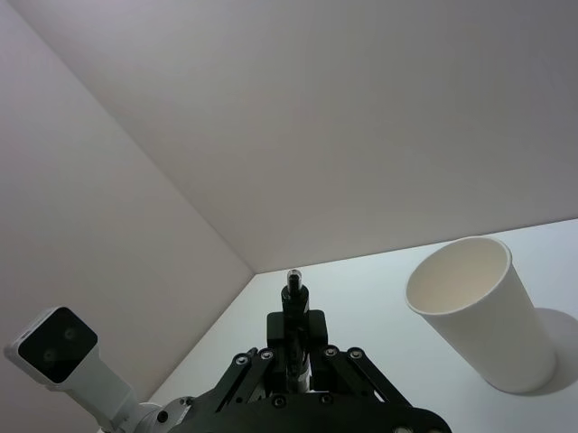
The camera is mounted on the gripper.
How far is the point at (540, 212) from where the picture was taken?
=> 16.5 inches
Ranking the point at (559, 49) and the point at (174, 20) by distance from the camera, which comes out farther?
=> The point at (174, 20)
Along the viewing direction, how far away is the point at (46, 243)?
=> 27.7 inches
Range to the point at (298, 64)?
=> 18.2 inches
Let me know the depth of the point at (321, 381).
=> 5.7 inches
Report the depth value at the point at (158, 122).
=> 29.1 inches
